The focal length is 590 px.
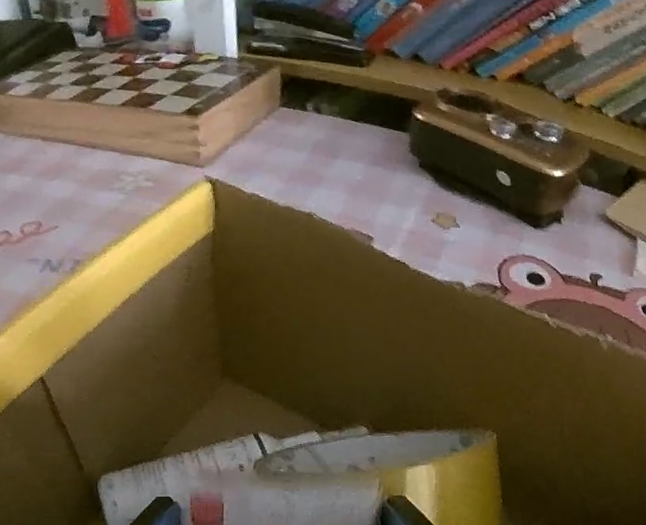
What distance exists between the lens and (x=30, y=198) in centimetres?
44.9

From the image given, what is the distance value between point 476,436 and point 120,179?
14.54 inches

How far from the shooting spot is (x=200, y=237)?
236 mm

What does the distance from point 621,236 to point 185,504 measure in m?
0.424

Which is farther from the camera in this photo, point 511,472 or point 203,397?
point 203,397

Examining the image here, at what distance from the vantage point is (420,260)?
396 millimetres

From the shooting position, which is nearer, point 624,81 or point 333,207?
point 333,207

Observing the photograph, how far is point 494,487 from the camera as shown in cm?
19.3

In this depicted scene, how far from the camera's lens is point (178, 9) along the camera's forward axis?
0.651 m

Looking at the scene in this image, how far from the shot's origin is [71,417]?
7.84 inches

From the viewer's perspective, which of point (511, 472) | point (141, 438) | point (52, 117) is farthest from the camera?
point (52, 117)

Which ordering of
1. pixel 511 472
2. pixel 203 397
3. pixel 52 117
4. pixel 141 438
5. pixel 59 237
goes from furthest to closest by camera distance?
pixel 52 117, pixel 59 237, pixel 203 397, pixel 141 438, pixel 511 472

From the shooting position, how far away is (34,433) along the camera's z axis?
0.600 ft

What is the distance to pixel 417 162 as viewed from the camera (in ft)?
1.665

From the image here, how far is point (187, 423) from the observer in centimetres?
27.8

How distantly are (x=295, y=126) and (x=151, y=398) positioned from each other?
0.361 meters

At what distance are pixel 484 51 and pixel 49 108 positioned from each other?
1.404 ft

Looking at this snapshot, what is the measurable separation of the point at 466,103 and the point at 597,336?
336 millimetres

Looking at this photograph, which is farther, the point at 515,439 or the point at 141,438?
the point at 141,438

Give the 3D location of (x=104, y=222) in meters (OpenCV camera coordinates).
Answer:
(-0.160, -0.033, 0.420)

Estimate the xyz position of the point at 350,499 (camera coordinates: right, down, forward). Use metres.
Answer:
(0.007, 0.055, 0.131)

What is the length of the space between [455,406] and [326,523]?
0.103m

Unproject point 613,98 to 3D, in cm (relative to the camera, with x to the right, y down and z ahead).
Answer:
(29.2, -17.6, 53.6)
